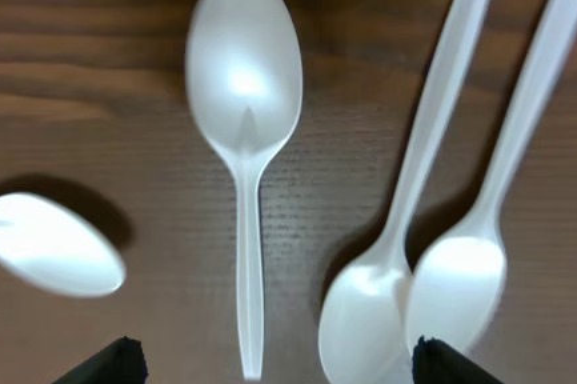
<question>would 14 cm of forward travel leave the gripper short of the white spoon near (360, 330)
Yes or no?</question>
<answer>No.</answer>
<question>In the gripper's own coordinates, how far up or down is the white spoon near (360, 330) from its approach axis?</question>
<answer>1.8 in down.</answer>
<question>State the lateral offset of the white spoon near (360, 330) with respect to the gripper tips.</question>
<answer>1.4 in right.</answer>
